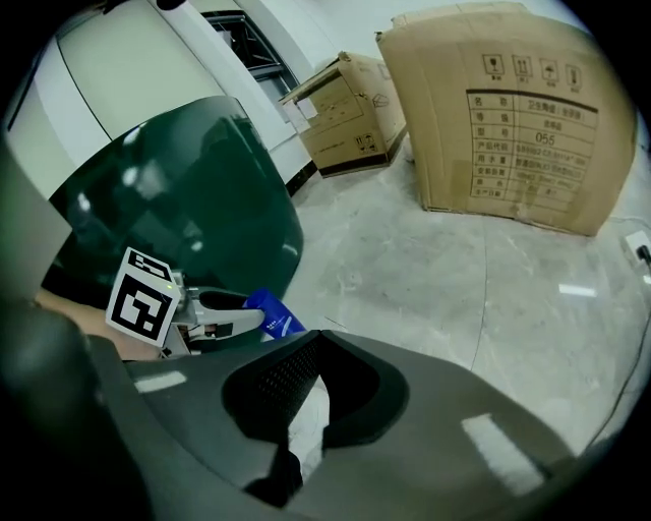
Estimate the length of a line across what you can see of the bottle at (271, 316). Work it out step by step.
Physical span ≈ 5.2 cm
Endpoints: (260, 327), (285, 305)
Span in the image = √((285 - 260)² + (327 - 305)²) = 33 px
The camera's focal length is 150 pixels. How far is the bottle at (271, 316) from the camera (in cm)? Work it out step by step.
Distance = focal length · physical span / span in the image = 150 · 5.2 / 33 = 23.6 cm
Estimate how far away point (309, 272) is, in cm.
47.1
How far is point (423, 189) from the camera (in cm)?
34.0
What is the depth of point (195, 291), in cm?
18.6
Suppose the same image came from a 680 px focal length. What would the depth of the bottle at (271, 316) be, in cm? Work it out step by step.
Distance = focal length · physical span / span in the image = 680 · 5.2 / 33 = 107.2 cm
